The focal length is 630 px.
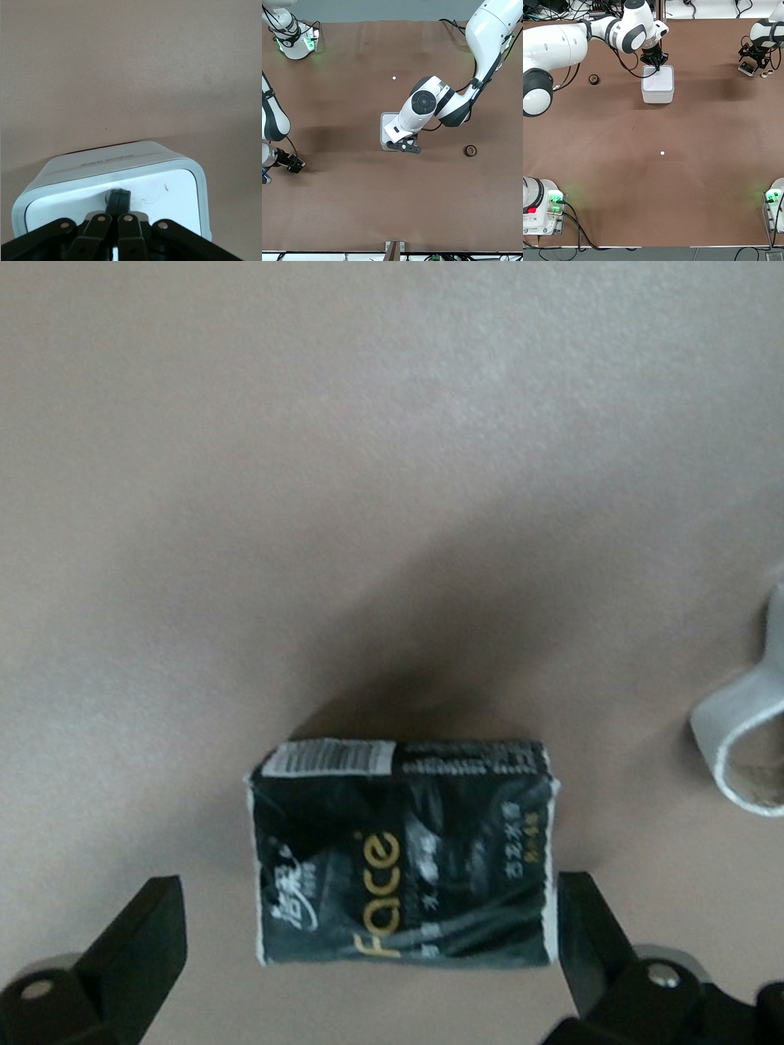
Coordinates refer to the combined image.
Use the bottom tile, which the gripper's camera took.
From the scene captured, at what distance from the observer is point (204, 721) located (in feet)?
0.589

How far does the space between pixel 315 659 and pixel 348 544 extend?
1.26 inches

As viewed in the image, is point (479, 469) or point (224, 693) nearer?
point (479, 469)

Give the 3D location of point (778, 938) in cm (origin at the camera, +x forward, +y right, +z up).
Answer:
(17.7, 11.2, -8.3)

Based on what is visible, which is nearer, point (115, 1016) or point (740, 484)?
point (115, 1016)

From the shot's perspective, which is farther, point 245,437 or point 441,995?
point 441,995

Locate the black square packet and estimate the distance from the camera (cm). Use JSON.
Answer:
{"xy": [403, 853], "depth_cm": 14.8}

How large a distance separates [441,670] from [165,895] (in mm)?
84

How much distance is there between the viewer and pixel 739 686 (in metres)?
0.156

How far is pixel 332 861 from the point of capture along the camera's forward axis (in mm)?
150

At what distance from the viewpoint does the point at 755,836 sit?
17.0 cm

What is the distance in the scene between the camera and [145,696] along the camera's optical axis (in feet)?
0.589

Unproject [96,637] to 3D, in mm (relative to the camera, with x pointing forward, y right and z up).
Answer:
(176, -81, 4)

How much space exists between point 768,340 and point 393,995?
0.205 meters

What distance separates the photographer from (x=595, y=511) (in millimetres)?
151

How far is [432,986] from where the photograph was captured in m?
0.194

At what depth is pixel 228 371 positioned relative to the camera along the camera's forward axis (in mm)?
153

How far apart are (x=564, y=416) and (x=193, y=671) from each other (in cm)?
11.6
